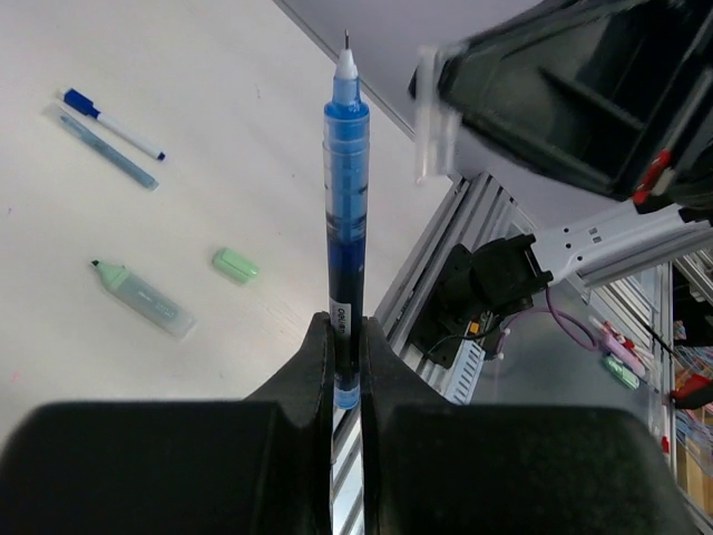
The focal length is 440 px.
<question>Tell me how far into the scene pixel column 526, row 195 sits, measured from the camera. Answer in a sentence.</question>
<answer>In this image, the depth of pixel column 526, row 195 is roughly 80.3 cm.</answer>
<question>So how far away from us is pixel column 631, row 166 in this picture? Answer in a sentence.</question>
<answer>From where the picture was taken, pixel column 631, row 166 is about 15.4 cm away.</answer>
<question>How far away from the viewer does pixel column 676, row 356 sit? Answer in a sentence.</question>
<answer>From the viewpoint of this photo, pixel column 676, row 356 is 93.9 cm away.</answer>
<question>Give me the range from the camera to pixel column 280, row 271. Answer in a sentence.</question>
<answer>The distance from the camera to pixel column 280, row 271 is 48.6 cm.</answer>
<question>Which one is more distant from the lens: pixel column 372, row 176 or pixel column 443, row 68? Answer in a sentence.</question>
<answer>Between pixel column 372, row 176 and pixel column 443, row 68, the one lying at greater depth is pixel column 372, row 176.</answer>
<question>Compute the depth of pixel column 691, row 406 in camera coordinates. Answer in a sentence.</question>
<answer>Pixel column 691, row 406 appears at a camera distance of 82.1 cm.</answer>
